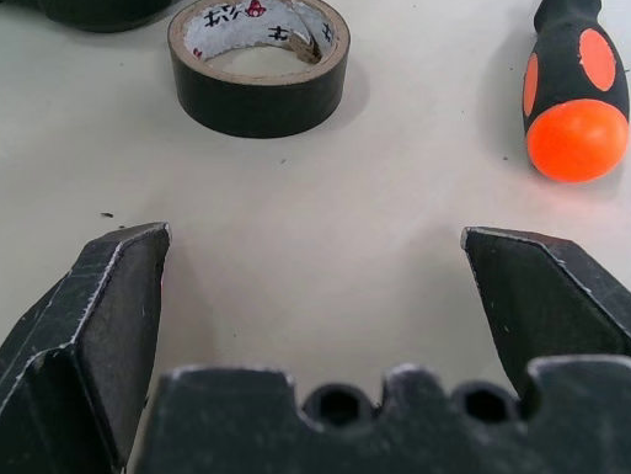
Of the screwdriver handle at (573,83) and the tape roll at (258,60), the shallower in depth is the screwdriver handle.
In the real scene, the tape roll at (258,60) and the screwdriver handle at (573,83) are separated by 3.4 inches, point to point.
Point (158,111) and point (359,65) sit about 2.5 inches from each other.
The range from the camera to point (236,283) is 4.1 inches.
